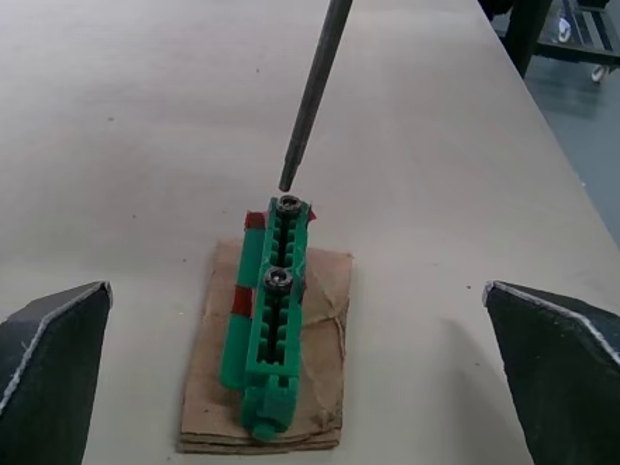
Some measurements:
Query: I want to know how far the spot at pixel (x=282, y=259) is from the small green block at (x=271, y=323). I need it in mm.
Result: 16 mm.
Query: 200 mm: is the small green block at (x=271, y=323) farther than that from the camera?
Result: No.
Query: How far from the camera would you say the spot at pixel (x=596, y=336) is in mm?
Result: 74 mm.
Query: Can you tell how much farther the camera is from the spot at pixel (x=31, y=138) than from the spot at pixel (x=479, y=381) in mm?
Result: 50 mm.
